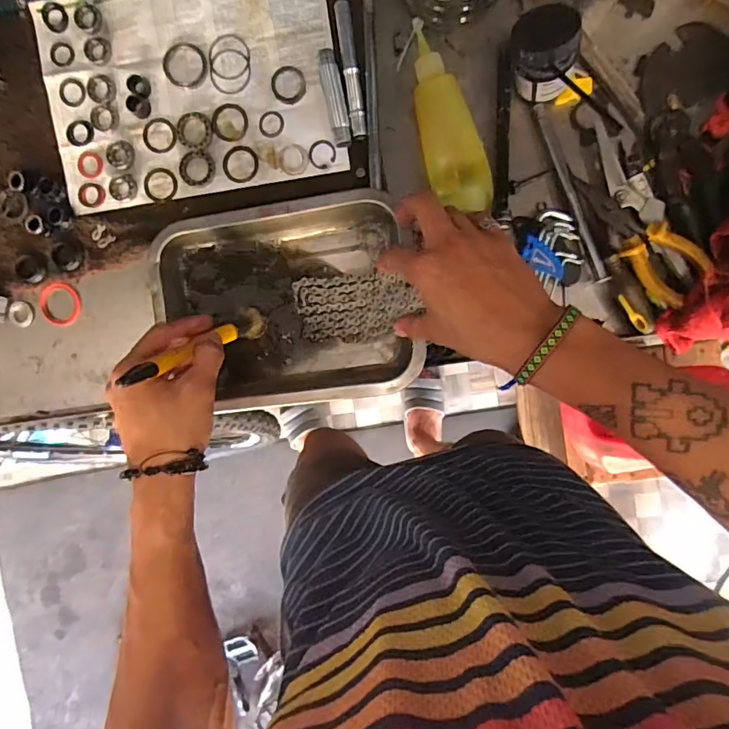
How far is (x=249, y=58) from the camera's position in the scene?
48.6cm

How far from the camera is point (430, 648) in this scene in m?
0.277

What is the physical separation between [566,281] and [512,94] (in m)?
0.187

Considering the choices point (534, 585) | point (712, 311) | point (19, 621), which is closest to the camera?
point (534, 585)

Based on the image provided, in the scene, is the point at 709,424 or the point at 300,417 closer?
the point at 709,424

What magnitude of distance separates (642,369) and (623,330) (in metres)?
0.199

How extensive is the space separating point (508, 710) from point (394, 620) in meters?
0.103

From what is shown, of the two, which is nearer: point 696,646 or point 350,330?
point 696,646

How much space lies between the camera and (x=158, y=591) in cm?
34.6

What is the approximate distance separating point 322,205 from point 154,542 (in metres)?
0.317

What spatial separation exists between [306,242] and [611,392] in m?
0.319

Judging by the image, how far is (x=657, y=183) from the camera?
47.0 centimetres

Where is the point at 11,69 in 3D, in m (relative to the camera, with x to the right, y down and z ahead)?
(-0.359, -0.299, 0.496)

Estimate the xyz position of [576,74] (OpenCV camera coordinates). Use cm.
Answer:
(20.0, -27.3, 46.0)

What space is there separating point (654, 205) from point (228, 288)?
1.363 feet

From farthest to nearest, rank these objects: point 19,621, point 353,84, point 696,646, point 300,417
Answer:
point 19,621
point 300,417
point 353,84
point 696,646

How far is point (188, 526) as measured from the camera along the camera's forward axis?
0.366 m

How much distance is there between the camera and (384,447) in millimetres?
1455

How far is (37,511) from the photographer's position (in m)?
1.551

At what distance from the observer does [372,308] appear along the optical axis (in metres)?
0.454

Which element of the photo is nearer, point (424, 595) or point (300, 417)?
point (424, 595)

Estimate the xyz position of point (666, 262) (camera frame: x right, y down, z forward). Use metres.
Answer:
(0.290, -0.097, 0.468)

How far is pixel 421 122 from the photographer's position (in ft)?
1.524
